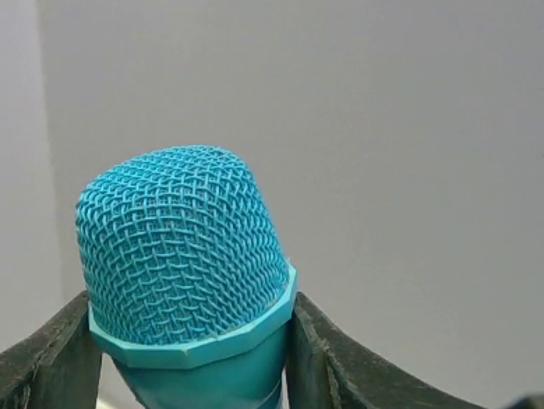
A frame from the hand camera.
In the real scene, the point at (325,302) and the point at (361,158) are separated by 15.0 centimeters, point to point.
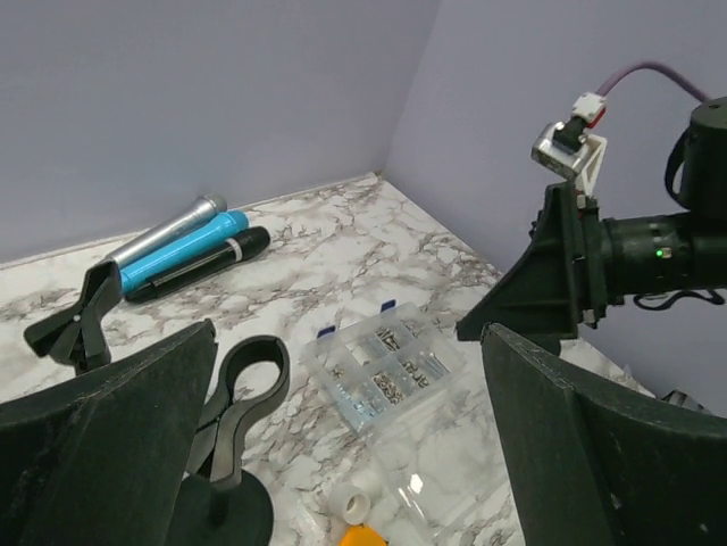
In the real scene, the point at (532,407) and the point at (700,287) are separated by 27.2 centimeters, point to point.
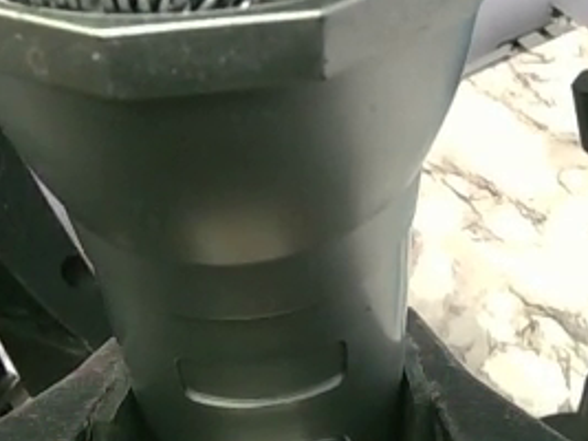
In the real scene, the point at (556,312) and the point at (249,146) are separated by 54.3 centimeters, point to point.
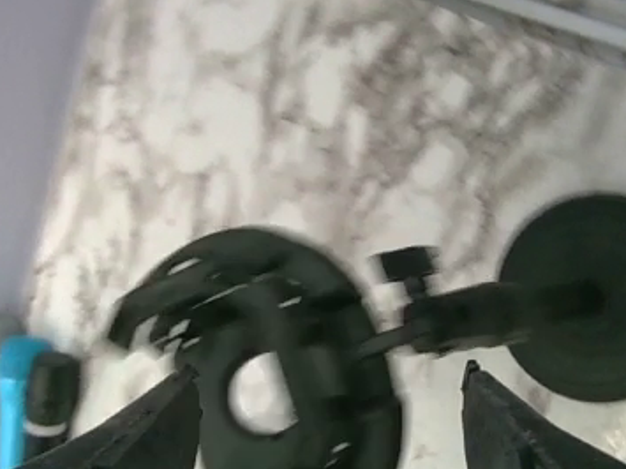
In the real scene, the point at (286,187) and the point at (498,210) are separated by 16.3 centimeters, point to point.
